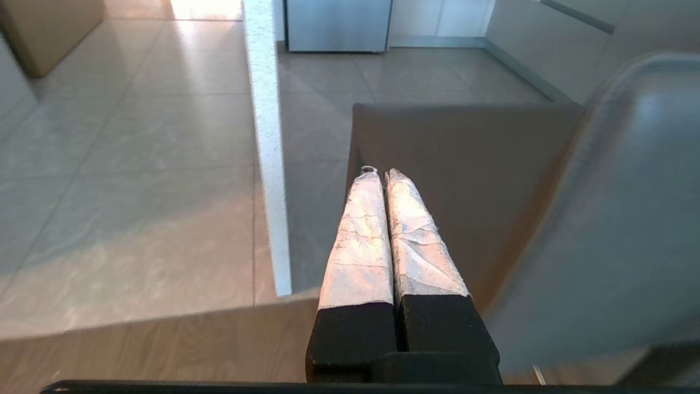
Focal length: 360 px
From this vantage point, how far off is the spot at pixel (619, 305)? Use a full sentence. Measured from the camera, the spot at pixel (619, 305) is 259 millimeters away.
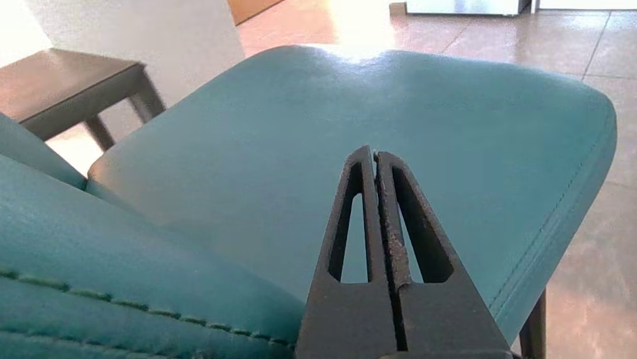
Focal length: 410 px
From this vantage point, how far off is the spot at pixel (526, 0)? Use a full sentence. Measured from the camera, the spot at pixel (526, 0) is 1914 millimeters away.
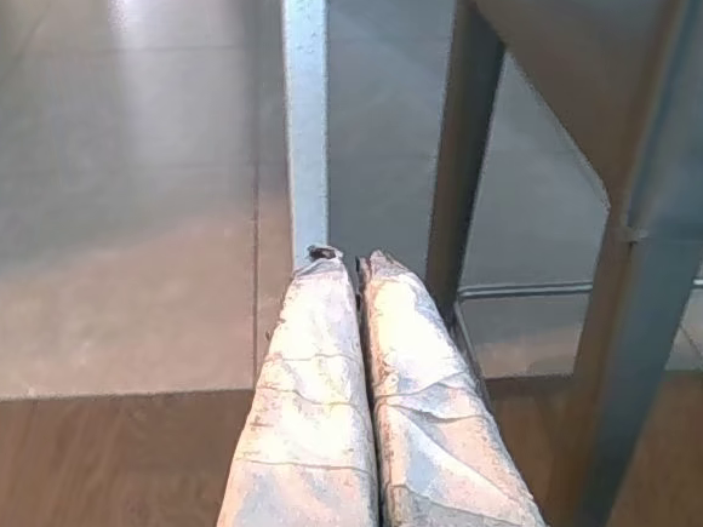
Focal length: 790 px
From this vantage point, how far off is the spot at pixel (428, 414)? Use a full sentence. Measured from the camera, the spot at pixel (428, 414) is 98 millimeters away.
